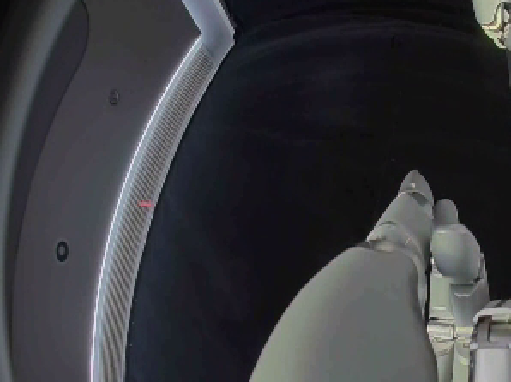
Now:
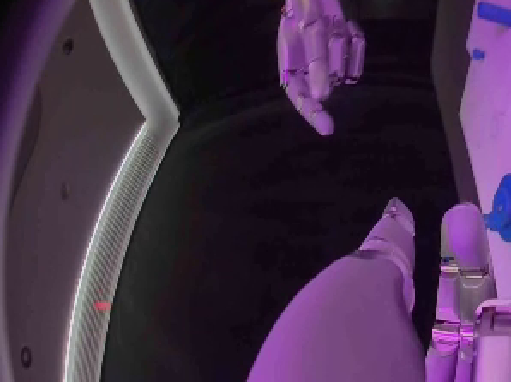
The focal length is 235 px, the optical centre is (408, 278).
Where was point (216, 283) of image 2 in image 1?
[264, 194]
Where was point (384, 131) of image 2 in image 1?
[447, 72]
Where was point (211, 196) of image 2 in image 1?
[265, 112]
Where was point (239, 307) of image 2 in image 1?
[284, 219]
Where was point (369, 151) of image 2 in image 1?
[429, 89]
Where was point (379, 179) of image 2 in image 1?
[437, 118]
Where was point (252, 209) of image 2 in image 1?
[306, 129]
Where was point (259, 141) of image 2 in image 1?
[318, 64]
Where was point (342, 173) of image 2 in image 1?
[399, 106]
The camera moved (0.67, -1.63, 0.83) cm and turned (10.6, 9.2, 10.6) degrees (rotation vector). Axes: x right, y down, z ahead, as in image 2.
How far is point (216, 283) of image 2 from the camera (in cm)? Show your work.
Match in image 1: (264, 194)
Lens distortion: too large to triangulate
Depth ≈ 61.9 cm
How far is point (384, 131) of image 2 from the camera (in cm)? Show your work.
Match in image 1: (447, 72)
Lens distortion: too large to triangulate
Depth ≈ 80.6 cm
